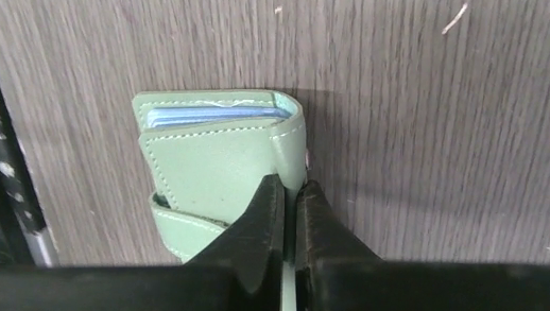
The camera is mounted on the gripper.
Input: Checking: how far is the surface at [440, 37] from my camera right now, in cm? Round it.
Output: Around 13 centimetres
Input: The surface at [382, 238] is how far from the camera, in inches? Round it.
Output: Around 7 inches
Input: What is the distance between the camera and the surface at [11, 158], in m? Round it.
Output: Around 0.22 metres
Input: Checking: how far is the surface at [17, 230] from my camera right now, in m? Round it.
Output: Around 0.25 metres
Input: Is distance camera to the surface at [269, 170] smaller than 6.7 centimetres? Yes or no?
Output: No
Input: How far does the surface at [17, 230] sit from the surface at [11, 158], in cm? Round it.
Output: Around 5 centimetres
